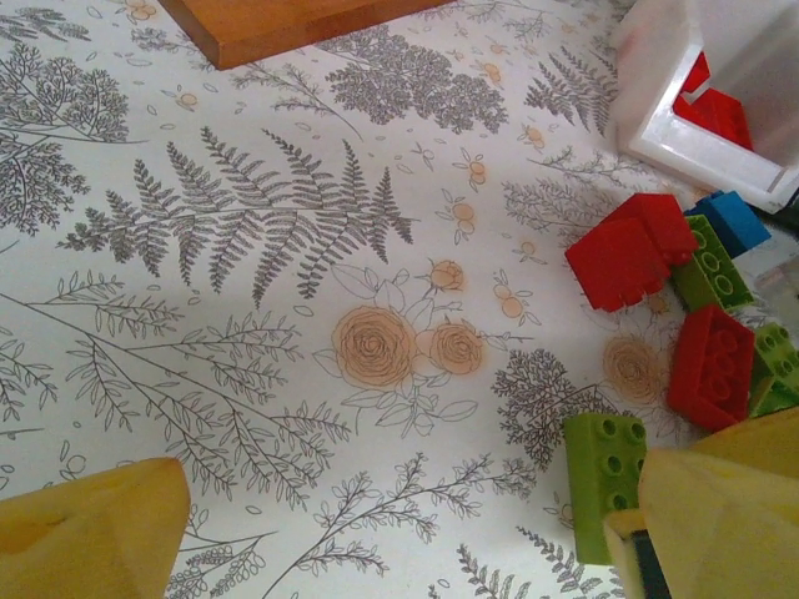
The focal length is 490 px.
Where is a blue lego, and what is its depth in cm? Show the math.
Location: (739, 230)
Edges: (705, 197), (750, 248)
Apparent size = √((750 - 705)² + (248 - 197)²) = 68 px
Actual size ≈ 4.2 cm
Depth = focal length · actual size / apparent size = 490 · 4.2 / 68 = 30.3 cm
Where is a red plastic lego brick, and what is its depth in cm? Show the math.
Location: (714, 355)
Edges: (705, 429), (718, 307)
Apparent size = √((718 - 705)² + (429 - 307)²) = 123 px
Actual size ≈ 7.0 cm
Depth = focal length · actual size / apparent size = 490 · 7.0 / 123 = 27.9 cm
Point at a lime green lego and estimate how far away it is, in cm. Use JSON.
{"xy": [705, 281], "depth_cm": 28.4}
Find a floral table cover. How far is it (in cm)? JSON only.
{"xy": [287, 277], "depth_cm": 22.5}
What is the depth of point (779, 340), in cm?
28.3
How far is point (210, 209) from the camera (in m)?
0.227
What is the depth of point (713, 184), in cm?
32.6
